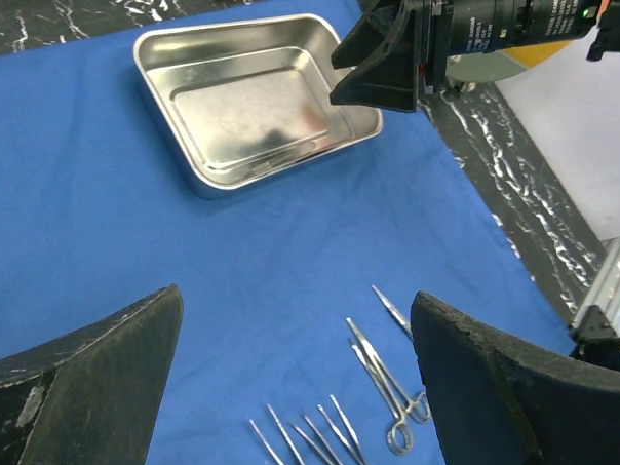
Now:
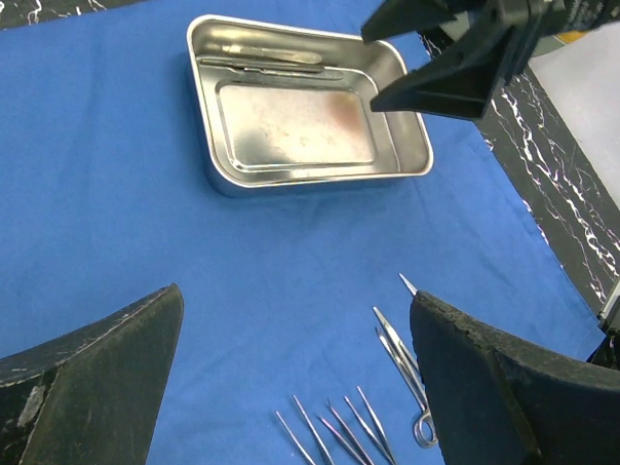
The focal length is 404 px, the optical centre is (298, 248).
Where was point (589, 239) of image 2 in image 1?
[559, 252]
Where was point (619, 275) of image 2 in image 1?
[589, 286]
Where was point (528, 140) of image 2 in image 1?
[497, 157]
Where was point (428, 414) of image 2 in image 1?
[402, 421]
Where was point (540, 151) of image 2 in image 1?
[509, 168]
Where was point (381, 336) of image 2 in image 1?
[354, 346]
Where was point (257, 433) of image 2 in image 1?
[231, 441]
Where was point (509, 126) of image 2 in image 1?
[479, 144]
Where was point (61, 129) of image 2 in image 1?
[43, 150]
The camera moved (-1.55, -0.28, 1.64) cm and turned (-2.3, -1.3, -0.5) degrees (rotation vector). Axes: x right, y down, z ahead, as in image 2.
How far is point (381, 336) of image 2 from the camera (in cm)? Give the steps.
Same point in image 1: (354, 346)
Lens distortion: small
Without the rotation = (354, 346) rotated by (2.3, 1.3, 0.5) degrees = (362, 330)
Shift in x = 362 - 381 = -19 px
Pixels from centre = 362 - 298 = 64 px
Depth = (focal length * move right - pixels from centre * move ahead) / shift = (404 * (-1.55) - 64 * 1.64) / (-19) = (-626.2 - 104.96) / (-19) = -731.16 / (-19) = 38.5 cm
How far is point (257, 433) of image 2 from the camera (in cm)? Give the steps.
Same point in image 1: (231, 441)
Lens distortion: small
Without the rotation = (231, 441) rotated by (2.3, 1.3, 0.5) degrees = (240, 420)
Shift in x = 240 - 257 = -17 px
Pixels from centre = 240 - 298 = -58 px
Depth = (focal length * move right - pixels from centre * move ahead) / shift = (404 * (-1.55) - (-58) * 1.64) / (-17) = (-626.2 - (-95.12)) / (-17) = -531.08 / (-17) = 31.2 cm
